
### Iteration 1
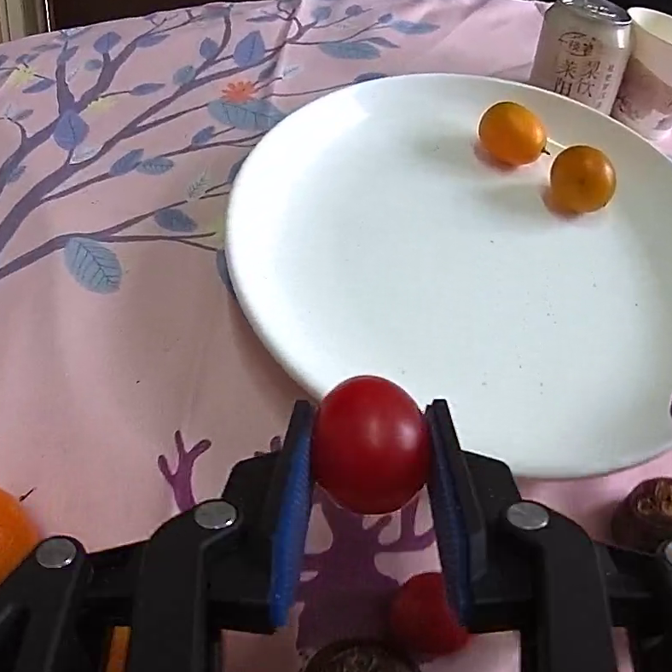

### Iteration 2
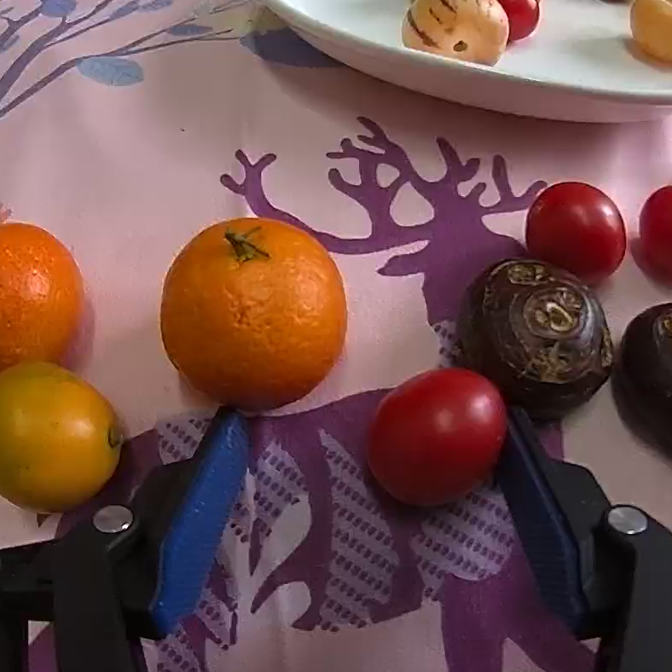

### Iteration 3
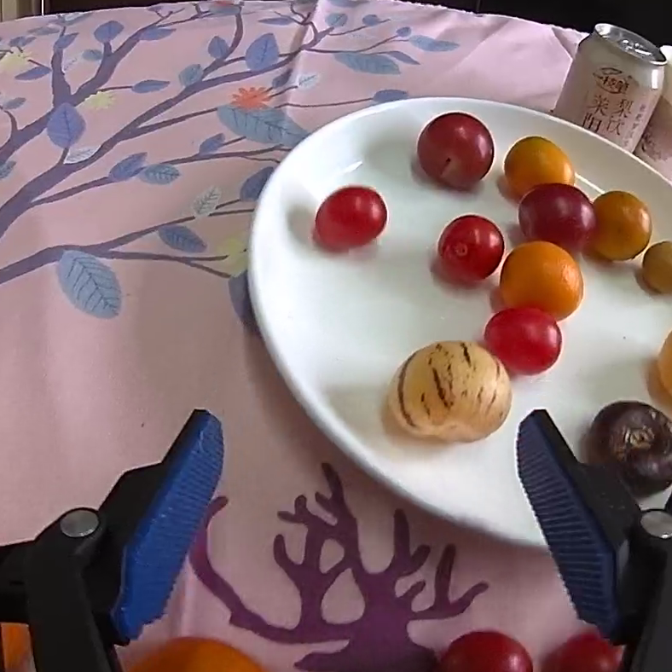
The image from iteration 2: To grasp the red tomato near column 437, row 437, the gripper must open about 2.8 centimetres.
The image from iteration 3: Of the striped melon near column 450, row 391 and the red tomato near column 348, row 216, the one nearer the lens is the striped melon.
